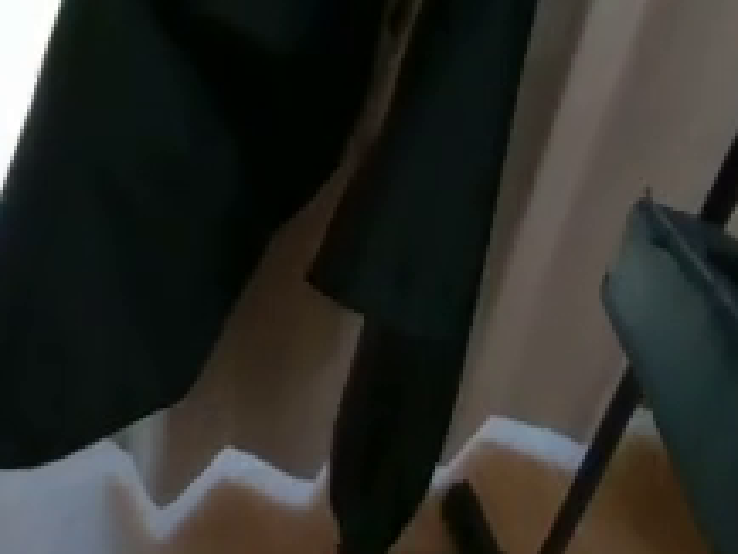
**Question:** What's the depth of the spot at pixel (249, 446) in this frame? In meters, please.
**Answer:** Approximately 1.435 meters.

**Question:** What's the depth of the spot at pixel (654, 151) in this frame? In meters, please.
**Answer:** Approximately 1.211 meters.

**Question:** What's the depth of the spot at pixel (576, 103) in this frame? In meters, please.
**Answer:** Approximately 1.117 meters.

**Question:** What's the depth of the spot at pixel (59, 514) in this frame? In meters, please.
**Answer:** Approximately 1.417 meters.

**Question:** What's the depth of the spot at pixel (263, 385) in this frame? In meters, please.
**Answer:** Approximately 1.360 meters.

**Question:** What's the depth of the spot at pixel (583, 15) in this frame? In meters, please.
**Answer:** Approximately 1.046 meters.

